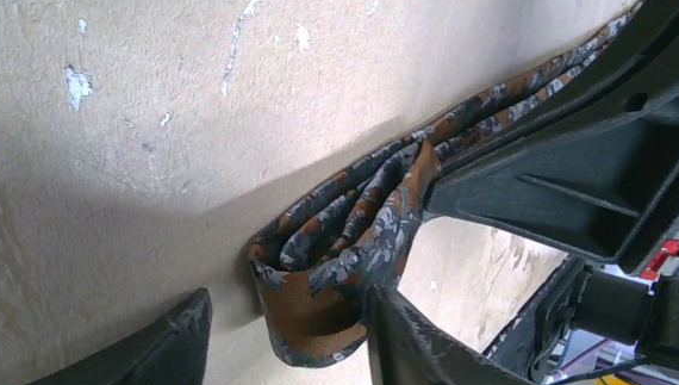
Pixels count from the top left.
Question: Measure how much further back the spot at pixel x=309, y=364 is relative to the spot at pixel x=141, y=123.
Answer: around 3.4 cm

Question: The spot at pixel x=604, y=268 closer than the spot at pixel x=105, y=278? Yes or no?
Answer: no

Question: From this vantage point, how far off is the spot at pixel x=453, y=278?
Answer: around 29.5 cm

